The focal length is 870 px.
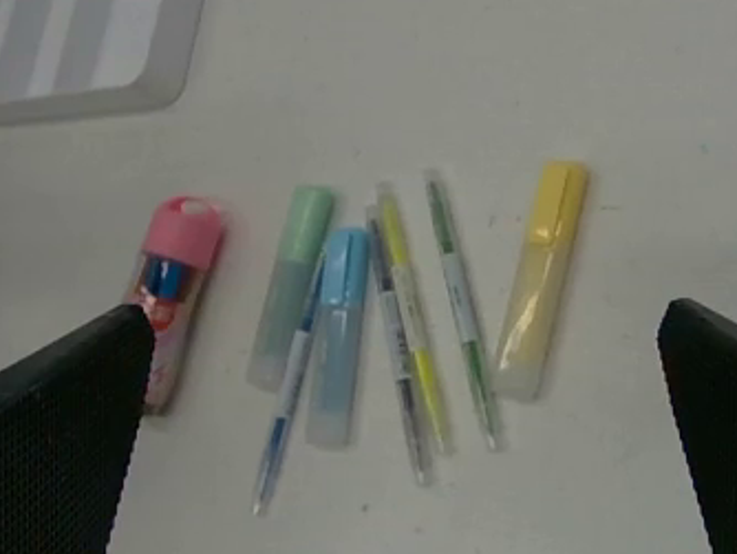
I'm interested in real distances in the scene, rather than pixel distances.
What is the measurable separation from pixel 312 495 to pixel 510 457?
4.57 inches

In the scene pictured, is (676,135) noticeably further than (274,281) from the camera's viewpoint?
No

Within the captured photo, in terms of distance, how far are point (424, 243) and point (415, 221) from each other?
14mm

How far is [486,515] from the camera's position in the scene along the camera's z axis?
0.420 metres

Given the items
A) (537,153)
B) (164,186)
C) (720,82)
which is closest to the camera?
(720,82)

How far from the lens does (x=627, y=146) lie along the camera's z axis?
1.376 ft

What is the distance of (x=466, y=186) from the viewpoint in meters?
0.465

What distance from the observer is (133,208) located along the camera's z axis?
0.606m

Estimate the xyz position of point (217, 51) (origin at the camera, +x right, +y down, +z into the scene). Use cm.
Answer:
(-10.5, -15.7, 59.8)

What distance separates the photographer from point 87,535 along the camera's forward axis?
12.4 centimetres

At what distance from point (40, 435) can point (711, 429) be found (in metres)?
0.090

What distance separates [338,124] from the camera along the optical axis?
52.4 centimetres

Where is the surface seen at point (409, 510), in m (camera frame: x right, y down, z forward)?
(0.021, 0.115, 0.443)

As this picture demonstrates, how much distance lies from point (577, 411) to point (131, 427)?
0.984ft

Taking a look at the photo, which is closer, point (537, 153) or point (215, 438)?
point (537, 153)

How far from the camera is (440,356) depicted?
0.451 metres

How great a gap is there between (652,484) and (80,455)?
314mm

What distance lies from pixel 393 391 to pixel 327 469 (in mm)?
55

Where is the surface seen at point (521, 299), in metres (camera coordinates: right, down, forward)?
(0.076, 0.011, 0.429)

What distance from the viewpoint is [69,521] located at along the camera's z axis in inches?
4.61

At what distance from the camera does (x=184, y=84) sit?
1.998 feet

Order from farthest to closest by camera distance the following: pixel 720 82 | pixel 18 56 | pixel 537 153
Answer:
pixel 18 56 > pixel 537 153 > pixel 720 82

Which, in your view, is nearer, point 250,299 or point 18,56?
point 250,299
